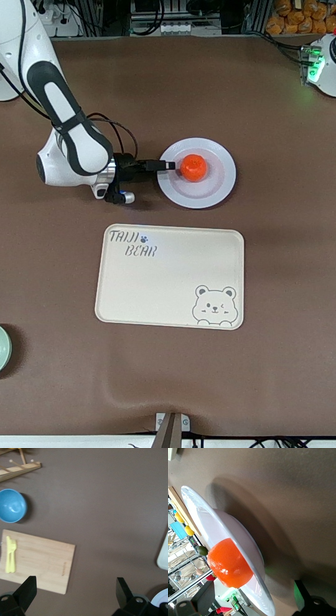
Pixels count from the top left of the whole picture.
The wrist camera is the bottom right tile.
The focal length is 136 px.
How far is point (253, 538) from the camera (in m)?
0.18
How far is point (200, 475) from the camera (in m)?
0.21
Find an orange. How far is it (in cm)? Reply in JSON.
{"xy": [229, 562], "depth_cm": 17.6}
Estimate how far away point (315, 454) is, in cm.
6.4
